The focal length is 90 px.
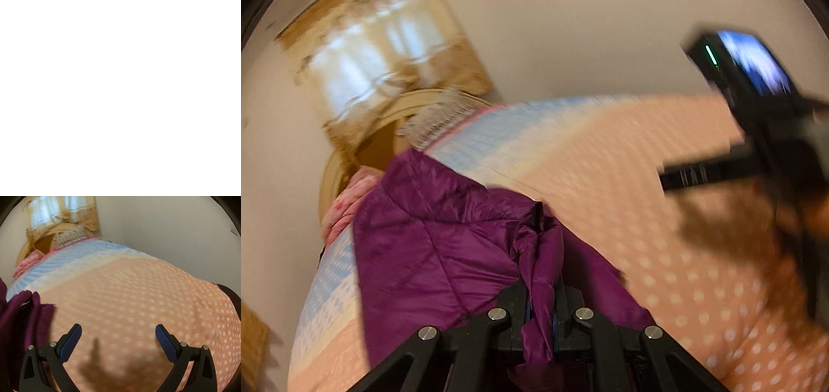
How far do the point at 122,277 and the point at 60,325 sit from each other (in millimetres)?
197

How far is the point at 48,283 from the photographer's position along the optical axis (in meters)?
0.329

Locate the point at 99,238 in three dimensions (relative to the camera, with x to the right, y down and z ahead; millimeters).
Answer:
(-345, -1184, 1487)

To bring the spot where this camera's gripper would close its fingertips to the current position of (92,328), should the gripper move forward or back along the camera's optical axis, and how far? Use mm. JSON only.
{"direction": "forward", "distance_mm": 24}

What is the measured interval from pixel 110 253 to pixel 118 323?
40.1 cm

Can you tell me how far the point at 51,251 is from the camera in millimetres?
1081

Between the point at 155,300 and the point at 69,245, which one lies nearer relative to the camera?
the point at 155,300

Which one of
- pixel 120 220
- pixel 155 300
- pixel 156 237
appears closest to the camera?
pixel 155 300

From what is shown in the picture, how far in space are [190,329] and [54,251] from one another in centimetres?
156.3

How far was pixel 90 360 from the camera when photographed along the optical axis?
11.4cm

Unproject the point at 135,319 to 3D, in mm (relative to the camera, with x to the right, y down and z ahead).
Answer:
(32, 36, 158)

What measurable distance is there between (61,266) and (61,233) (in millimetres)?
1271

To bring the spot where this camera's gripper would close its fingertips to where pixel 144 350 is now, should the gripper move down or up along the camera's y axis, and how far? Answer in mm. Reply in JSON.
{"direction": "down", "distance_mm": 41}

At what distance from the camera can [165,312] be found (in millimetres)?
159

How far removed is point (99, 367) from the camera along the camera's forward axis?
106 mm

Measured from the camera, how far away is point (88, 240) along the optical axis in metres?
1.015

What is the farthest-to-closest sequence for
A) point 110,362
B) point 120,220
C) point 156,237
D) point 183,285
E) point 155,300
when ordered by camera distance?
point 120,220 → point 156,237 → point 183,285 → point 155,300 → point 110,362

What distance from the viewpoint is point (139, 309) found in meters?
0.171

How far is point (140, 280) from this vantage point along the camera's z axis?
0.769ft

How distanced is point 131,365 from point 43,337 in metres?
0.181

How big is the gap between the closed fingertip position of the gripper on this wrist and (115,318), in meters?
0.036

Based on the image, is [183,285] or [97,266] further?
[97,266]

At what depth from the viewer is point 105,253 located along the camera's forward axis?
43.7cm

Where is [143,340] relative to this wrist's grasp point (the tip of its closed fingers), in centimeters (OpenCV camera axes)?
(3.9, 2.8, 0.1)

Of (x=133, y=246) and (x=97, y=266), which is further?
(x=133, y=246)

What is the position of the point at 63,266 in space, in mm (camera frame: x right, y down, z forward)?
(-302, -179, 425)

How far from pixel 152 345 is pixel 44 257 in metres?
1.549
